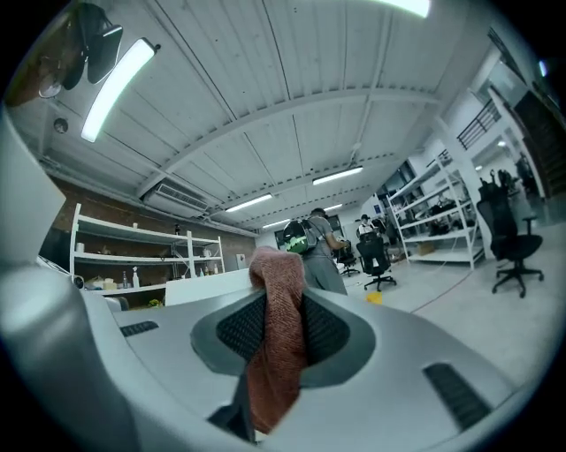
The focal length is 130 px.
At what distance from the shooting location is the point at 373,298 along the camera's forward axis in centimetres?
142.9

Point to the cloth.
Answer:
(278,345)

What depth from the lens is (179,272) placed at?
2.561 meters

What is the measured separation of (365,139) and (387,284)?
3.028m

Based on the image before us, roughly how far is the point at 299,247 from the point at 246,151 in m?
1.878

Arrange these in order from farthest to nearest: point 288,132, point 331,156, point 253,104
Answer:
point 331,156, point 288,132, point 253,104

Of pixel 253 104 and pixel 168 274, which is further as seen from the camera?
pixel 168 274

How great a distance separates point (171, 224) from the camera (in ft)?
9.737

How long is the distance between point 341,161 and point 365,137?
83.0 centimetres

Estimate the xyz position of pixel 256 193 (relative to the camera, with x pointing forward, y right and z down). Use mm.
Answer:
(3493, -757, -753)

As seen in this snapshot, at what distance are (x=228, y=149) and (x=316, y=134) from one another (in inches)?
59.54

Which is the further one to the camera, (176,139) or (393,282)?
(393,282)

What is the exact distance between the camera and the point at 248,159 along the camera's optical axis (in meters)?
2.331

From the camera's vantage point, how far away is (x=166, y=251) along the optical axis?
7.965ft

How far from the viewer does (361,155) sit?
2.810 meters

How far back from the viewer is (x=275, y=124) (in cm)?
173.0

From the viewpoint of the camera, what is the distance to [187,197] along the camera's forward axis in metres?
2.673

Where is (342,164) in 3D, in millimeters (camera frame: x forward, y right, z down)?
(3075, 1477, -1450)
